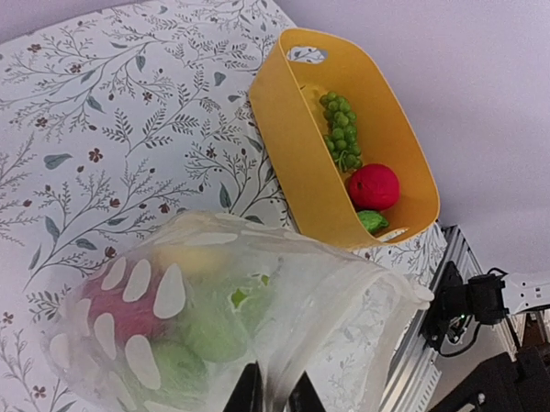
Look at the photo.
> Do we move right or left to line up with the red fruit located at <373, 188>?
right
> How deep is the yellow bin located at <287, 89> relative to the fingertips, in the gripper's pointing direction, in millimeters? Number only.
313
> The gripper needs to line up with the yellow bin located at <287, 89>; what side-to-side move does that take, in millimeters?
right: 15
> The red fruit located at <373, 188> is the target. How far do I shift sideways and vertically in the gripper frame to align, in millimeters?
right: 143, down: 65
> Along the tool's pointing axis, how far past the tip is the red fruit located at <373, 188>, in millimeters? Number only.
351
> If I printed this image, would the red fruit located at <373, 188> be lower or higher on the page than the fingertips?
higher
